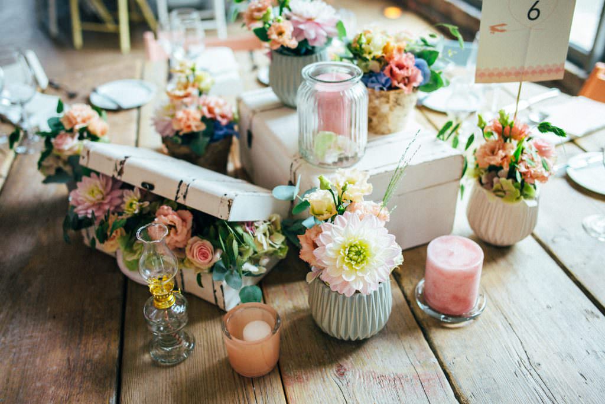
(1) Which is the more distant of the white ceramic pot with floral arrangement at (348, 252) and the glass jar candle holder at (332, 115)?
Solution: The glass jar candle holder
(2) Where along the depth axis is point (186, 93), counting from the camera (centimetres)?
Solution: 118.3 cm
(3) camera to the white vintage box with lid at (379, 159) distance pls
[centimetres]
Solution: 105.9 cm
(4) Is the flower arrangement at (182, 234) less than 74 cm out from the lens? Reply YES or NO.
Solution: NO
